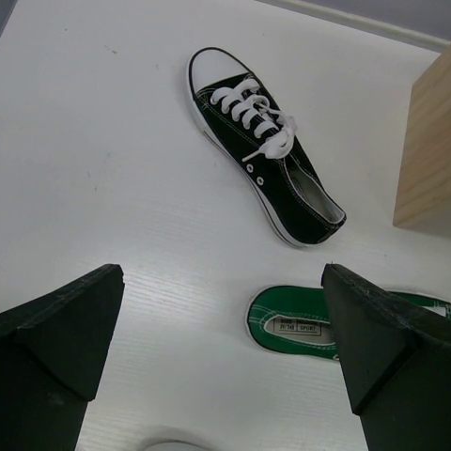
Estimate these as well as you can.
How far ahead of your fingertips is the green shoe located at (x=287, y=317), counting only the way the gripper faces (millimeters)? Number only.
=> 62
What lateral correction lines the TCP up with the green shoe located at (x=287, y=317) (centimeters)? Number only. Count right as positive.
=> 5.0
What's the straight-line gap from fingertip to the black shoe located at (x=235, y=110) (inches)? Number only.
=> 9.9
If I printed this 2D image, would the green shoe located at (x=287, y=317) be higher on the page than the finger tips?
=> no
